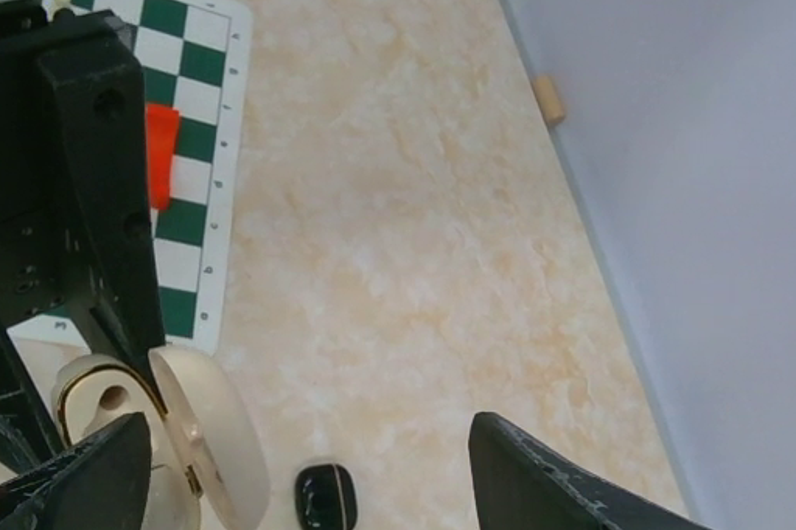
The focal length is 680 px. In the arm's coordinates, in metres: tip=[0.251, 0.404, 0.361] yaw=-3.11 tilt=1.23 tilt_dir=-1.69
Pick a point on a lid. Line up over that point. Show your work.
Lid: pixel (210, 429)
Going straight down, the gripper lands at: (114, 519)
Gap right in the picture ≈ -0.019 m (measured in the arm's xy plane; from this camera angle, the point appears right of the landing spot)
Gap up in the picture ≈ 0.000 m
Picture right, in the arm's axes = (cos(yaw), sin(yaw)) = (cos(-3.11), sin(-3.11)) = (-1.000, -0.032)
Picture up, in the arm's axes = (-sin(yaw), cos(yaw)) = (0.032, -1.000)
Move = gap right × picture right + gap up × picture up = -0.019 × (-1.000, -0.032) + 0.000 × (0.032, -1.000) = (0.019, 0.001) m
Target = tip + move = (0.251, 0.404) + (0.019, 0.001) = (0.270, 0.405) m
Length of the move = √(0.019² + 0.001²) = 0.019 m
Lined up before the move (within 0.02 m)? 0.019 < 0.02, so yes
